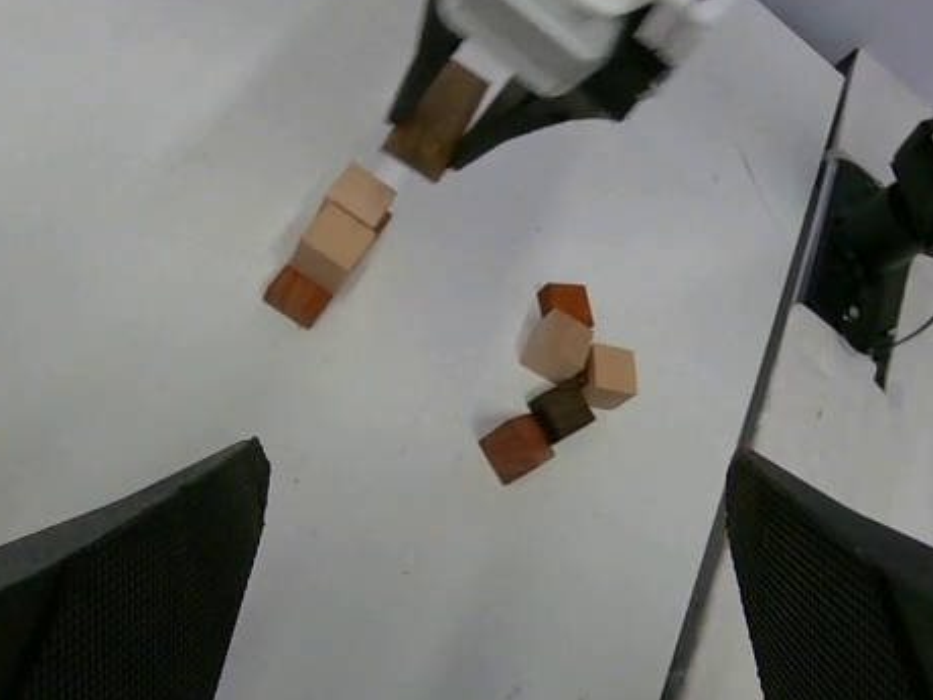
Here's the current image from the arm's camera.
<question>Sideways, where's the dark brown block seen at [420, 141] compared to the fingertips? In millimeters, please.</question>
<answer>left 43 mm</answer>
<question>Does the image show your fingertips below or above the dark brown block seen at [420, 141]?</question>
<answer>below</answer>
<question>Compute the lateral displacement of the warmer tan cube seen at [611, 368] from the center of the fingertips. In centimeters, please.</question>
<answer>right 5.6 cm</answer>
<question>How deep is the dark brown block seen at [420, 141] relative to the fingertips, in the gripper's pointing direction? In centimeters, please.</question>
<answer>21.8 cm</answer>
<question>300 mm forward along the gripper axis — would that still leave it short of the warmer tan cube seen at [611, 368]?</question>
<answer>no</answer>
